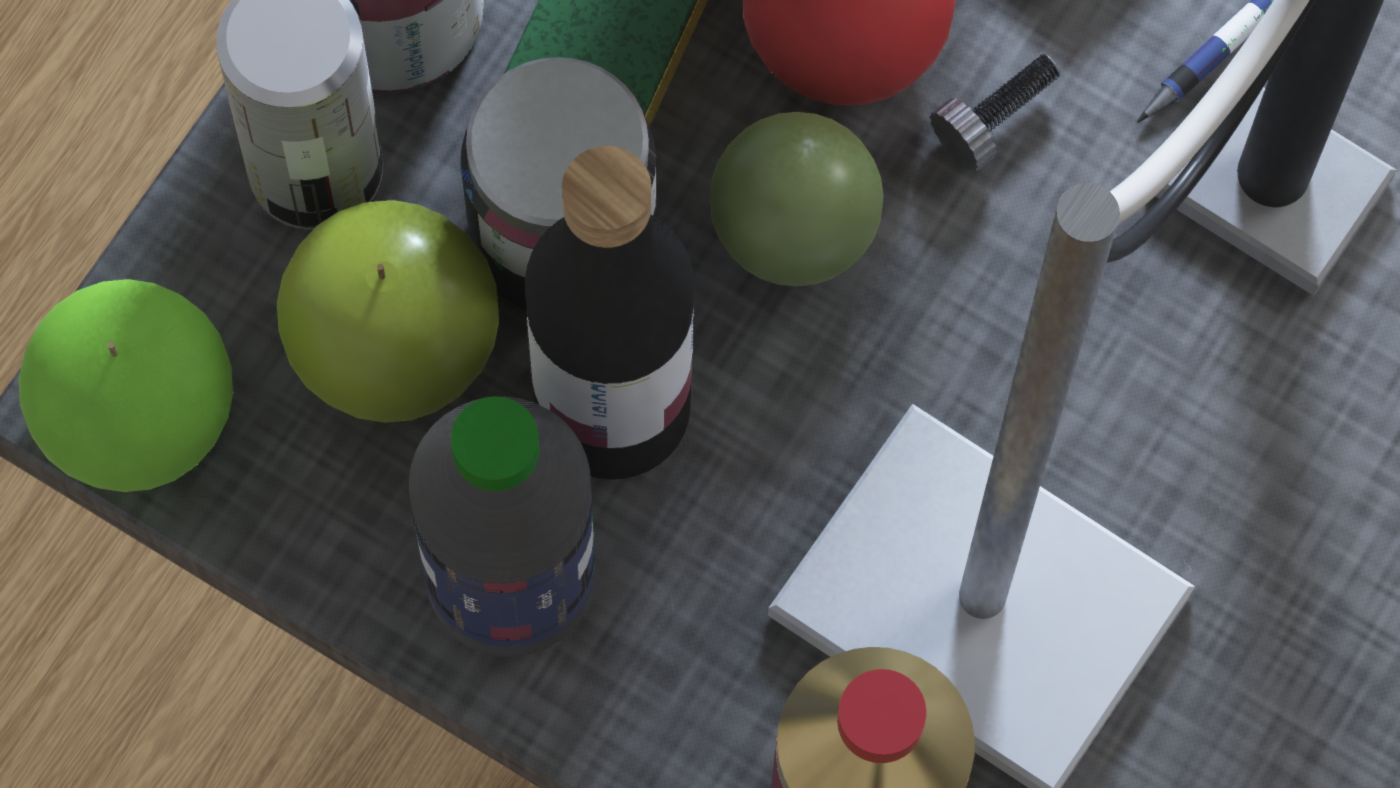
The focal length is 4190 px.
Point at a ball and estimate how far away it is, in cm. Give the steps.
Position in the image: (796, 199)
Edges: (735, 260), (857, 137)
Size in pixels = √((857 − 735)² + (260 − 137)²) = 173 px
Real size ≈ 6.6 cm
Depth = focal length × real size ÷ size in pixels = 4190 × 6.6 ÷ 173 = 159.8 cm
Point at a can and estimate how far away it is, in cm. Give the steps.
Position in the image: (301, 106)
Edges: (234, 121), (372, 98)
Size in pixels = √((372 − 234)² + (121 − 98)²) = 140 px
Real size ≈ 5.2 cm
Depth = focal length × real size ÷ size in pixels = 4190 × 5.2 ÷ 140 = 155.6 cm
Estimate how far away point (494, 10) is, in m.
1.670
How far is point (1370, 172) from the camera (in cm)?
163.6
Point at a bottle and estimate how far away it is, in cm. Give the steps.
Position in the image: (504, 525)
Edges: (416, 532), (592, 520)
Size in pixels = √((592 − 416)² + (532 − 520)²) = 176 px
Real size ≈ 6.2 cm
Depth = focal length × real size ÷ size in pixels = 4190 × 6.2 ÷ 176 = 147.6 cm
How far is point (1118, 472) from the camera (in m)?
1.611
